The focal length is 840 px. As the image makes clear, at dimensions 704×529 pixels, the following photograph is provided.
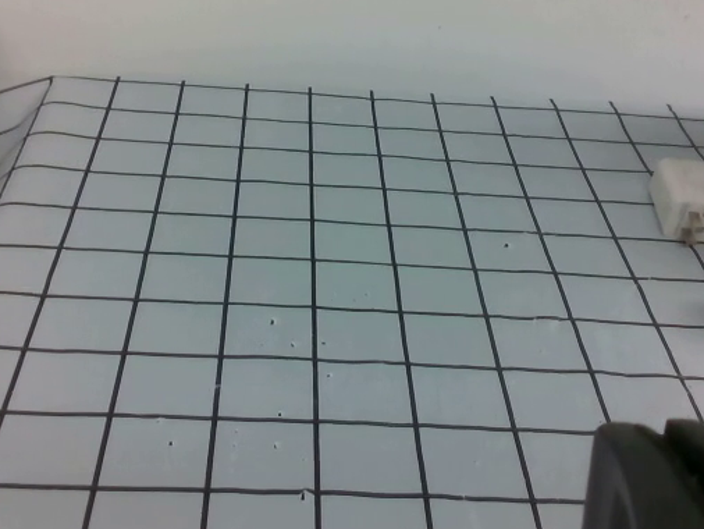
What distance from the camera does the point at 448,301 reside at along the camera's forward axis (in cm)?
49.8

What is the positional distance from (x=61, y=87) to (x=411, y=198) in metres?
0.293

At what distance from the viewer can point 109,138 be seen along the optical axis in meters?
0.603

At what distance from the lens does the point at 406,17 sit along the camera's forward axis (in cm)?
67.7

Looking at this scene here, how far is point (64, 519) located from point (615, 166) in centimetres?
47.3

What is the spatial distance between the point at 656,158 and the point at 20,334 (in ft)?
1.586

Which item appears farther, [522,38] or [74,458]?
[522,38]

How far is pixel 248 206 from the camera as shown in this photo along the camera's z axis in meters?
0.554

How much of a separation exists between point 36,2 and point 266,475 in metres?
0.451

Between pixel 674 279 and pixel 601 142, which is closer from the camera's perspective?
pixel 674 279

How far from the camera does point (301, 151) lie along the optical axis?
618mm

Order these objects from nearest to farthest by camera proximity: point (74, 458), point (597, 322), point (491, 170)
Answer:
point (74, 458), point (597, 322), point (491, 170)

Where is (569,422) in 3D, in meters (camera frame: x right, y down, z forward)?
(0.111, 0.081, 0.433)

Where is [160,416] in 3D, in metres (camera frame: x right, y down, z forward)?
(-0.093, 0.074, 0.406)

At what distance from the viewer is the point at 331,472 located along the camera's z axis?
391 mm

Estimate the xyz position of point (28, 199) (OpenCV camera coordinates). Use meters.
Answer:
(-0.207, -0.041, 0.535)

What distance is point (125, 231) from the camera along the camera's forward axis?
0.518 m

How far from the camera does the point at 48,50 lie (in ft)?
2.213

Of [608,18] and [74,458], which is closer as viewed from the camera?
[74,458]

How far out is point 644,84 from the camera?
727 mm

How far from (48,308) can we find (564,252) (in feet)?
1.050

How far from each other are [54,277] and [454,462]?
0.247m

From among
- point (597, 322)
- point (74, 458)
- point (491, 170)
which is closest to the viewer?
point (74, 458)
